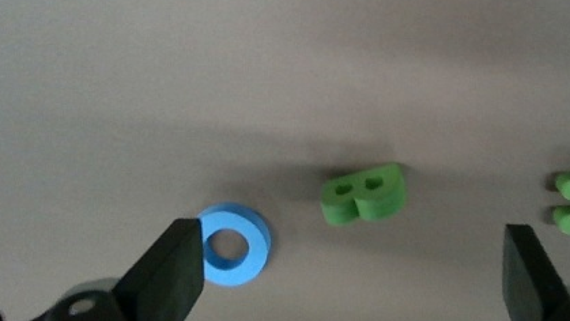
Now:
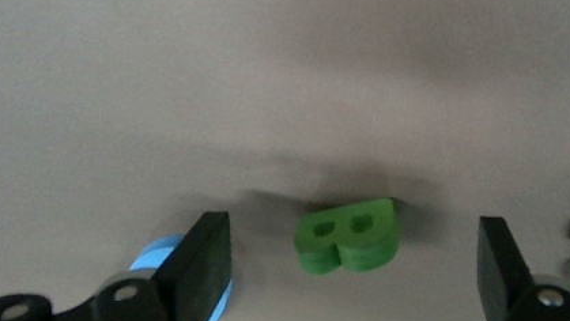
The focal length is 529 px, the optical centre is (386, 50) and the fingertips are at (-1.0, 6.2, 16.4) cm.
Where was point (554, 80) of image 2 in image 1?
[525, 59]
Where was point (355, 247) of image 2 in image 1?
[369, 200]
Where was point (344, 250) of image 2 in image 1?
[361, 204]
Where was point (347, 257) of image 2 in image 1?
[364, 209]
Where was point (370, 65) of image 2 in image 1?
[374, 55]
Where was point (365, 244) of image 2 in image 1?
[378, 197]
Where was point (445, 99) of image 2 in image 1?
[437, 80]
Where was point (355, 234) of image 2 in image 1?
[369, 191]
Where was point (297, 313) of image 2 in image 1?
[325, 260]
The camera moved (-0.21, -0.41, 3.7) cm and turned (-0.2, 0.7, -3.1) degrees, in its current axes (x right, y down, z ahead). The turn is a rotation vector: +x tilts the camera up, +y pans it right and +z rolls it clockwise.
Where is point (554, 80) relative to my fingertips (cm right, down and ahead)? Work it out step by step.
Match in image 1: (525, 59)
Lens distortion: small
Corrected for the turn = (525, 59) rotated by (0.2, -0.7, 3.1) degrees = (517, 64)
Parallax in x = 517 - 554 = -37 px
Pixels from centre = 517 - 386 = 131 px
Depth = (focal length * move right - pixels from centre * move ahead) / parallax = (529 * (-0.21) - 131 * 3.7) / (-37) = (-111.09 - 484.7) / (-37) = -595.79 / (-37) = 16.1 cm
Right of the camera = (x - centre x) * depth / focal length = (554 - 386) * 16.1 / 529 = 5.1 cm
Down from the camera = (y - centre y) * depth / focal length = (80 - 50) * 16.1 / 529 = 0.9 cm
From the fingertips = (right, down, depth) - fingertips = (5.1, 0.9, 16.1) - (-1.0, 6.2, 16.4) = (6.1, -5.3, -0.3) cm
If I closed now, would that point be between the fingertips? no
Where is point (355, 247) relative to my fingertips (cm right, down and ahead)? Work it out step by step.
Match in image 1: (369, 200)
Lens distortion: small
Corrected for the turn = (369, 200) rotated by (0.2, -0.7, 3.1) degrees = (355, 197)
Parallax in y = 197 - 247 = -50 px
Pixels from centre = 197 - 50 = 147 px
Depth = (focal length * move down - pixels from centre * move ahead) / parallax = (529 * (-0.41) - 147 * 3.7) / (-50) = (-216.89 - 543.9) / (-50) = -760.79 / (-50) = 15.2 cm
Right of the camera = (x - centre x) * depth / focal length = (355 - 386) * 15.2 / 529 = -0.9 cm
Down from the camera = (y - centre y) * depth / focal length = (247 - 50) * 15.2 / 529 = 5.7 cm
From the fingertips = (right, down, depth) - fingertips = (-0.9, 5.7, 15.2) - (-1.0, 6.2, 16.4) = (0.1, -0.5, -1.2) cm
If I closed now, would that point be between the fingertips? yes
